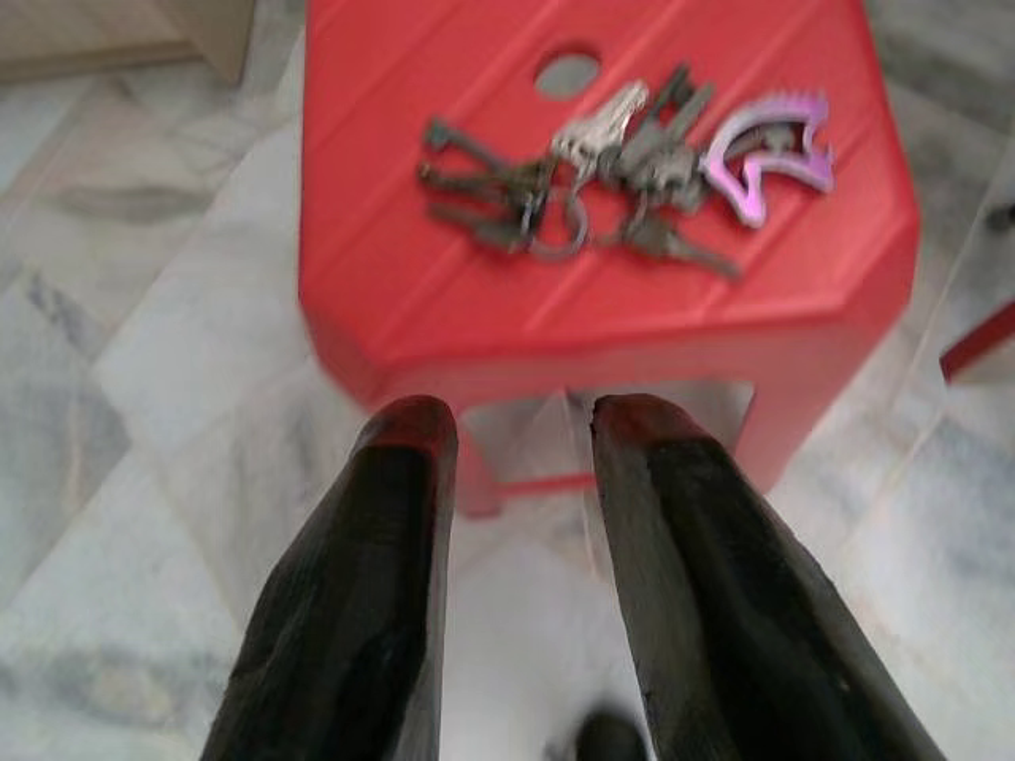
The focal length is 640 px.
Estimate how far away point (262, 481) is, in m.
0.75
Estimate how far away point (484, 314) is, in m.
0.28
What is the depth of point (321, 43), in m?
0.34
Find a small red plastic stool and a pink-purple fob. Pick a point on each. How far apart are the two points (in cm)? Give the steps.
Small red plastic stool: at (478, 325), depth ≈ 28.1 cm
Pink-purple fob: at (752, 192), depth ≈ 26.8 cm
Gap in the image plane ≈ 12.9 cm
Depth gap = 28.1 - 26.8 = 1.3 cm
Total distance = √(gap in the image plane² + depth gap²) = √(12.9² + 1.3²) = 13.0 cm
